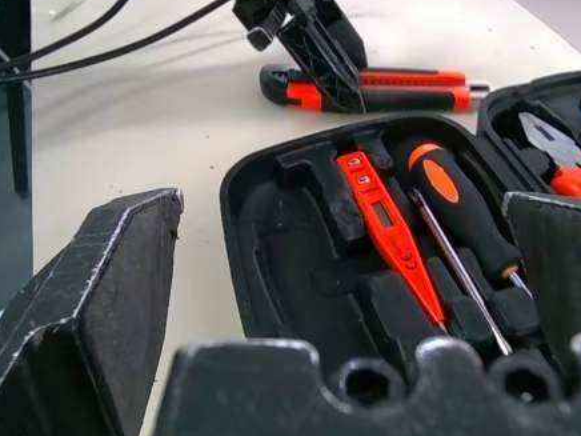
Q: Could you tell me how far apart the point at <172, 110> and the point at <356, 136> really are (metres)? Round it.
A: 0.13 m.
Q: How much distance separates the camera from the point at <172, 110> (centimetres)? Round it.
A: 35 cm.
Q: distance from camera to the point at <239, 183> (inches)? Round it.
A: 11 in.
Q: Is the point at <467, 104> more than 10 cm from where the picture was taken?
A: Yes.
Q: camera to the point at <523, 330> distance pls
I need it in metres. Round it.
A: 0.22 m.
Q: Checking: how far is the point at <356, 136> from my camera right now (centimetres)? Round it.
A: 29 cm.
